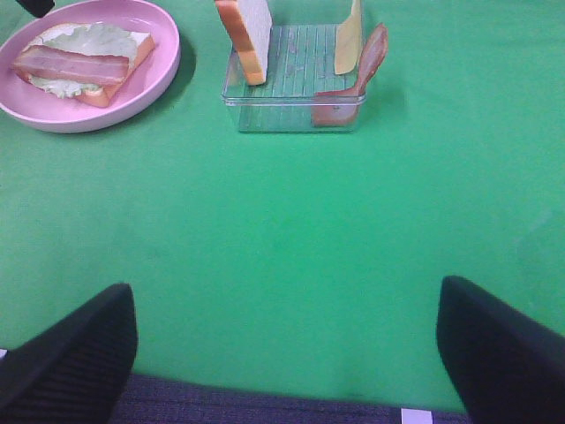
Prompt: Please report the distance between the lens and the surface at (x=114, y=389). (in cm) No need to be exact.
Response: 11

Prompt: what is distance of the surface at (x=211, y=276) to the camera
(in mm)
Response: 355

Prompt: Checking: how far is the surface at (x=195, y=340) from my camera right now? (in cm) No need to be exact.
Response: 33

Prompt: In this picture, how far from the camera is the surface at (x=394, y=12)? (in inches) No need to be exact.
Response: 21

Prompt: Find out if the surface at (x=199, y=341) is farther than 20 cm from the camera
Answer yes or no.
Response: Yes.

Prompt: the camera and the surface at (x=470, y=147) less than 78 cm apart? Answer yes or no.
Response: Yes.

